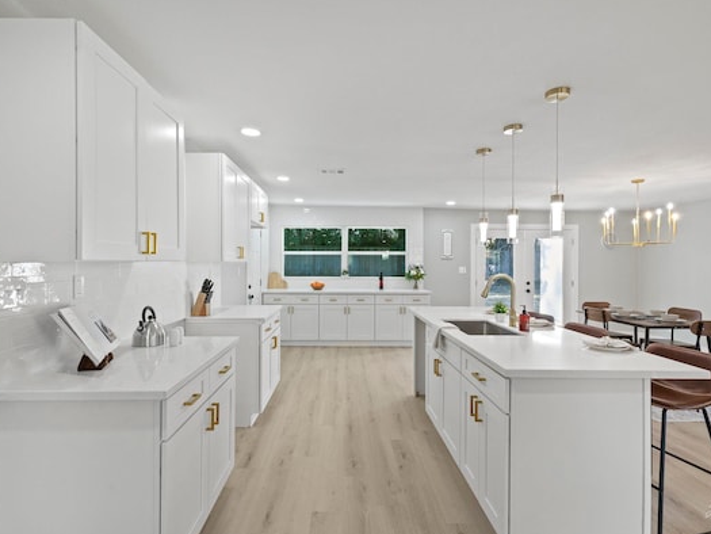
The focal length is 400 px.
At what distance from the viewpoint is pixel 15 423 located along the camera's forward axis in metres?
1.53

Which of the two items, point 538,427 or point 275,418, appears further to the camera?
point 275,418

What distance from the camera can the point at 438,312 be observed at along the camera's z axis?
389cm

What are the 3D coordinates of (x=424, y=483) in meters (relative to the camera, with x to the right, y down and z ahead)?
(0.43, 1.34, 2.56)

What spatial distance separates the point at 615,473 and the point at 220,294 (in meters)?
3.62

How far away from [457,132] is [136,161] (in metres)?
2.21

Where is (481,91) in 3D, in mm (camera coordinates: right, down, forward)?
(718, -1003, 2303)

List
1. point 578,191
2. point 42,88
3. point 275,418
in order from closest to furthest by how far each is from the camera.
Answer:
1. point 42,88
2. point 275,418
3. point 578,191

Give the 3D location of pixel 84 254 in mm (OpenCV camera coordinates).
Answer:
(-1021, -49, 1505)

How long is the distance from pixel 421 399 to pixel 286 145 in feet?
9.09

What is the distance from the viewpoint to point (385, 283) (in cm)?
722

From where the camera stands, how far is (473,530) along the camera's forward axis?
2123mm

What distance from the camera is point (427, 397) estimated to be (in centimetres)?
364

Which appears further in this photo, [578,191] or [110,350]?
[578,191]

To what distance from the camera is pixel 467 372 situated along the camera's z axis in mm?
2424

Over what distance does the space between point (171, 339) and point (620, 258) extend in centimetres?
808

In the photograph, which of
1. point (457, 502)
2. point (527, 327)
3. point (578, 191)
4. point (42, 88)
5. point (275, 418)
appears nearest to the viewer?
point (42, 88)

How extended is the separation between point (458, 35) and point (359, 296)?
501 centimetres

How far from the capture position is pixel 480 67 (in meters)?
2.01

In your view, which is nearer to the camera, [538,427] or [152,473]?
[152,473]

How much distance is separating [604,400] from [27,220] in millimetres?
2510

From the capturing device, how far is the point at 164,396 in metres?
1.52

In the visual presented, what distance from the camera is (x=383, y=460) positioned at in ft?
9.34
